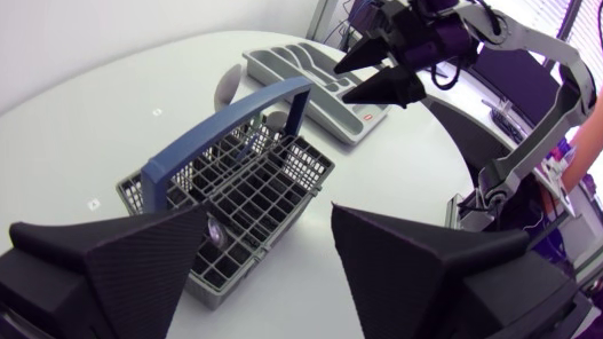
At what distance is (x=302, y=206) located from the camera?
27.8 centimetres

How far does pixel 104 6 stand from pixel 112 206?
490 millimetres

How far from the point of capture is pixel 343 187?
0.486 m

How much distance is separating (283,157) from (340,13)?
57.02 inches

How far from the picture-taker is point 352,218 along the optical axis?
88 millimetres

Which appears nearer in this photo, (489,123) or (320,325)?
(320,325)

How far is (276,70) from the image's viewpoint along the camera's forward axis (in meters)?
0.657

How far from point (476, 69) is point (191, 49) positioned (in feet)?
5.564

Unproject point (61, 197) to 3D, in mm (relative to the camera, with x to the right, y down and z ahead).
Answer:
(-360, 56, 267)

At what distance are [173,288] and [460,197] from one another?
0.616m

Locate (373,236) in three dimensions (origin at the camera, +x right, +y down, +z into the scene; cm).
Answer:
(2.2, 2.0, 7.4)

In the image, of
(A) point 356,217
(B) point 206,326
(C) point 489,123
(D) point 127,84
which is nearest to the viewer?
(A) point 356,217

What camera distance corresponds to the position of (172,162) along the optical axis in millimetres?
147

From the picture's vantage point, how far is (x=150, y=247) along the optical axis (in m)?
0.059

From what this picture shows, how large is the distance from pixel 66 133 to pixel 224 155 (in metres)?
0.353

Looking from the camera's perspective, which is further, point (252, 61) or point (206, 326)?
point (252, 61)

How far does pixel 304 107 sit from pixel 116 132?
35.0 cm

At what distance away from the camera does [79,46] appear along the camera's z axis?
39.6cm

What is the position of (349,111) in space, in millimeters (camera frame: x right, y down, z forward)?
(115, -134, 596)

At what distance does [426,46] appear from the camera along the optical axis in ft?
0.903

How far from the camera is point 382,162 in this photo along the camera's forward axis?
0.578 metres

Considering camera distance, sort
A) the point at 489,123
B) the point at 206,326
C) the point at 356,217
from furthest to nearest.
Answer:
the point at 489,123 → the point at 206,326 → the point at 356,217

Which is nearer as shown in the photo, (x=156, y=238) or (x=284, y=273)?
(x=156, y=238)
